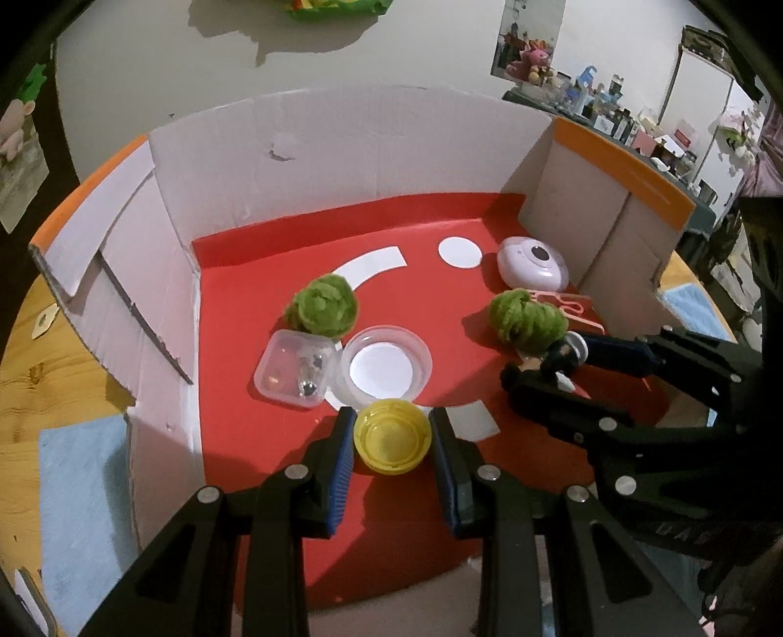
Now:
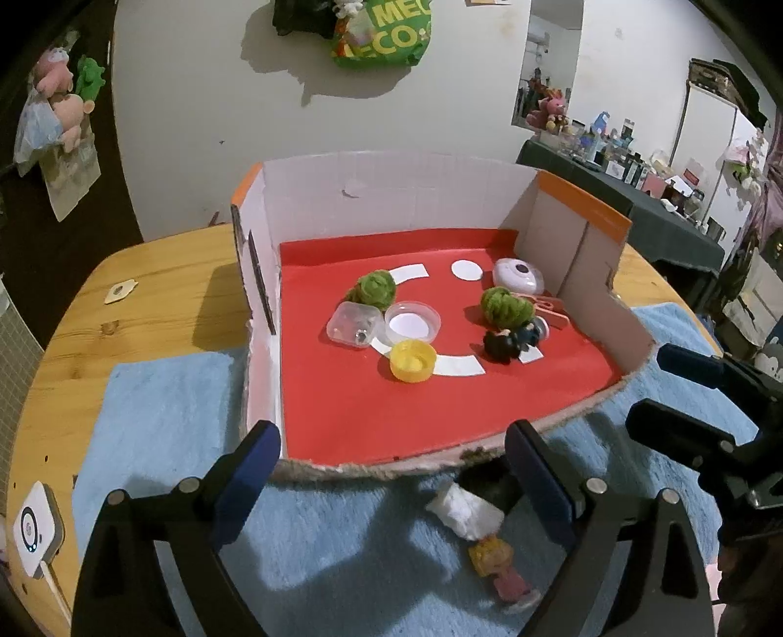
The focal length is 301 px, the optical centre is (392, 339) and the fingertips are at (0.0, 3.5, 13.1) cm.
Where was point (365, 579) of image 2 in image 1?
out of view
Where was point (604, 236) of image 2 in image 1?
[654, 218]
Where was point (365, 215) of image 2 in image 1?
[305, 184]
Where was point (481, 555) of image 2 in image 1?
out of view
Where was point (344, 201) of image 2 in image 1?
[273, 166]
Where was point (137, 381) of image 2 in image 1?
[62, 452]
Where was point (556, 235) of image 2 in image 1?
[580, 205]
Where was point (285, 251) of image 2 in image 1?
[200, 249]
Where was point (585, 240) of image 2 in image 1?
[624, 218]
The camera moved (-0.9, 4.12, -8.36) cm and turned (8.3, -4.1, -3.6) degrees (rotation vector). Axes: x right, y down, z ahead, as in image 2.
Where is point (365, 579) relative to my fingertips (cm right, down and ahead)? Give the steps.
Same point in image 1: out of view, so can't triangulate
Depth by eye: about 11.5 cm
Right of the camera: about -1.3 cm
Down from the camera: about 12.0 cm
Offset = (right, down, depth) - fingertips = (-1.3, 12.0, 11.5) - (0.0, 3.5, 13.1) = (-1.3, 8.5, -1.6) cm
Would the fingertips close on that exact spot? no
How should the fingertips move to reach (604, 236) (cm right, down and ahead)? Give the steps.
Same point in image 1: (654, 218)
Lens distortion: too large to triangulate
Depth by eye: about 20.2 cm
Right of the camera: about 18.5 cm
Down from the camera: about -8.9 cm
Offset = (right, down, depth) - fingertips = (18.5, -8.9, 20.2) - (0.0, 3.5, 13.1) = (18.5, -12.4, 7.1) cm
Would the fingertips close on that exact spot? no
